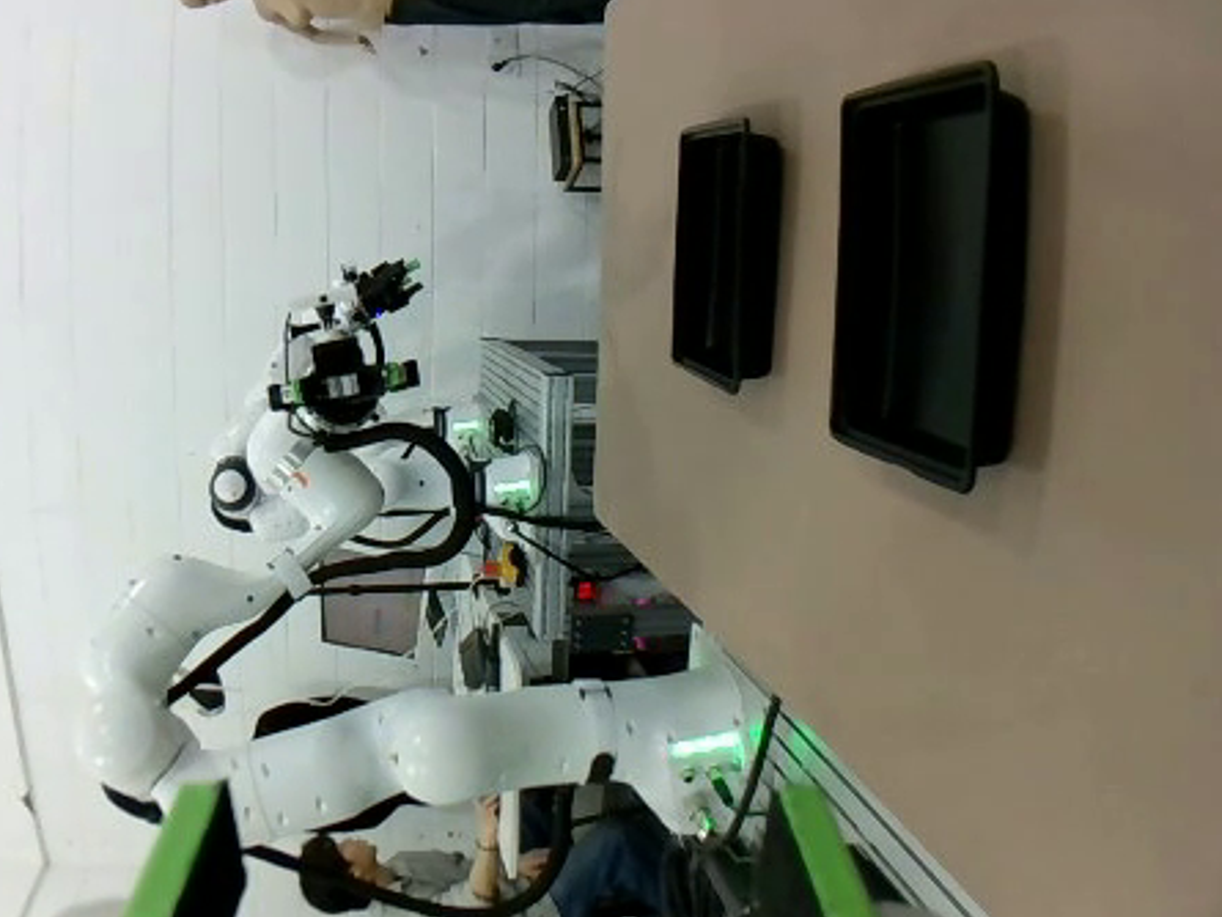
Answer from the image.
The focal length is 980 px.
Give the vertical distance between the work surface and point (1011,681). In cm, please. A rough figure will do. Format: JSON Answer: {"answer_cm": 0}
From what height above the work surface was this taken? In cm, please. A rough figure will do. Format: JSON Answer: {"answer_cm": 30}
